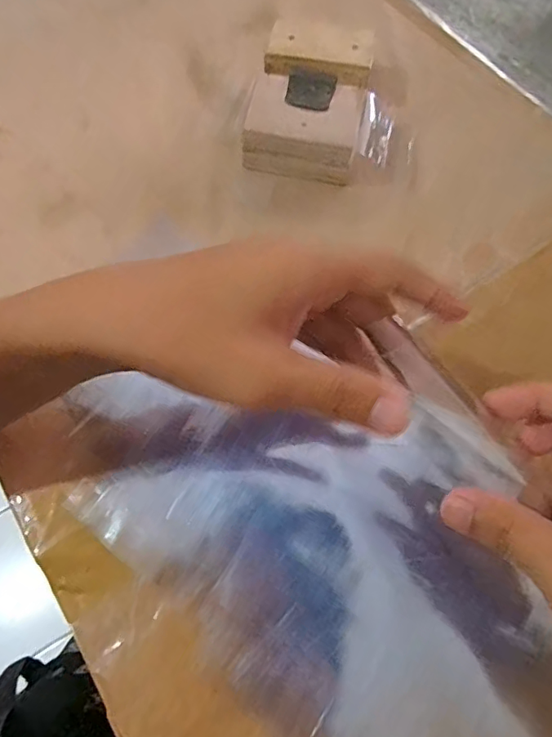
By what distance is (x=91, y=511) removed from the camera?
28.1 centimetres

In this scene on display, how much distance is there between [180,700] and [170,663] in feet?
0.056

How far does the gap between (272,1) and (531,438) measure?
0.469 m

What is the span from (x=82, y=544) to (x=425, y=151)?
0.357 meters

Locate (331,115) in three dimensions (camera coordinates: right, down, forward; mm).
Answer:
(40, -179, 368)

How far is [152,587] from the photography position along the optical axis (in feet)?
0.888

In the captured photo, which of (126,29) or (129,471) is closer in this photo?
(129,471)

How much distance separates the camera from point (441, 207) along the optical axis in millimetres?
374

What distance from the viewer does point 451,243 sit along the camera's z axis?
0.358 metres

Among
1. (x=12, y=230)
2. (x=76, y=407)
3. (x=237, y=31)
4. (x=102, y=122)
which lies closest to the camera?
(x=76, y=407)

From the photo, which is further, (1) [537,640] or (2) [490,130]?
(2) [490,130]

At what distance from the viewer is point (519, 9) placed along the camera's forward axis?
50.4 cm

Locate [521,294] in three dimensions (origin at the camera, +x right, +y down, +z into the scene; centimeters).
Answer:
(16.1, -4.9, 34.2)

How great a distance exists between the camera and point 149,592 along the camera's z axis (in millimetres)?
270

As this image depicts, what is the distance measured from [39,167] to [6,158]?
31 millimetres

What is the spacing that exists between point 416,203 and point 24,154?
0.299 m

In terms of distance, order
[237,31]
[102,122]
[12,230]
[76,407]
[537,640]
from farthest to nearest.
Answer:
[237,31] → [102,122] → [12,230] → [76,407] → [537,640]

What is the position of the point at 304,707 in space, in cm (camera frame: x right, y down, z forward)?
(1.3, 16.2, 24.8)

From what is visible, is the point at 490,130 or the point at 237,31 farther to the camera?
the point at 237,31

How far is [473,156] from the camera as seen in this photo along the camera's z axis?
39.5 cm

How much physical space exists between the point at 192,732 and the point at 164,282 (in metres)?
0.210

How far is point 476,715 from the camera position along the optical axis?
248 mm

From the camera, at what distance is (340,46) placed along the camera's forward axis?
1.329 feet
